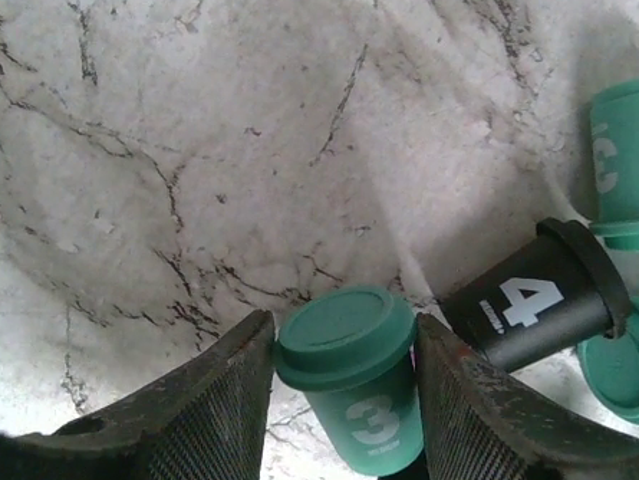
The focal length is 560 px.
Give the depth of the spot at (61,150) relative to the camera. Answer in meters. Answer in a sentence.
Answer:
The spot at (61,150) sits 0.140 meters from the camera.
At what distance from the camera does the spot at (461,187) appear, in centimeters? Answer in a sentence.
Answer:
The distance from the camera to the spot at (461,187) is 15.8 centimeters.
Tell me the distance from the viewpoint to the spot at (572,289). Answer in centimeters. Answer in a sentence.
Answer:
Along the camera's viewing axis, the spot at (572,289) is 13.4 centimeters out.
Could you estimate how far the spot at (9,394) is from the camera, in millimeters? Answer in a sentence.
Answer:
From the lens, the spot at (9,394) is about 146 millimeters away.
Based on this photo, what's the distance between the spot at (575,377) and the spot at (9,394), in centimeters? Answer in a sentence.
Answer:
In the real scene, the spot at (575,377) and the spot at (9,394) are separated by 16.3 centimeters, point to point.
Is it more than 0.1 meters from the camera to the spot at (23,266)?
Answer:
Yes
